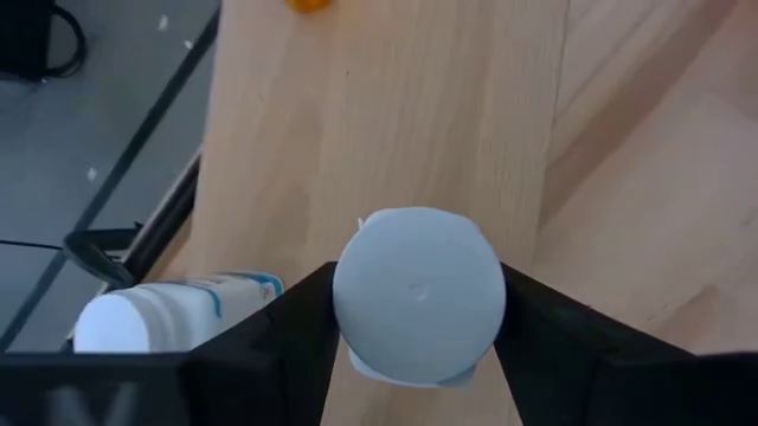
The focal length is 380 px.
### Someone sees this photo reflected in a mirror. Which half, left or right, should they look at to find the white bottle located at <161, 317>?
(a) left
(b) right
(b) right

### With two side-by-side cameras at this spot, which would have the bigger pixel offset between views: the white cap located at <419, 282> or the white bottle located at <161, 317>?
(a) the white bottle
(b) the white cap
(b) the white cap

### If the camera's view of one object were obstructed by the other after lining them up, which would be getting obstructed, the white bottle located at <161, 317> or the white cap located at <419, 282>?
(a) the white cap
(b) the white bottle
(b) the white bottle

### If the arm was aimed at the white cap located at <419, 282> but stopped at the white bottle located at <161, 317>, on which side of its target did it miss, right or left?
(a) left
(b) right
(a) left

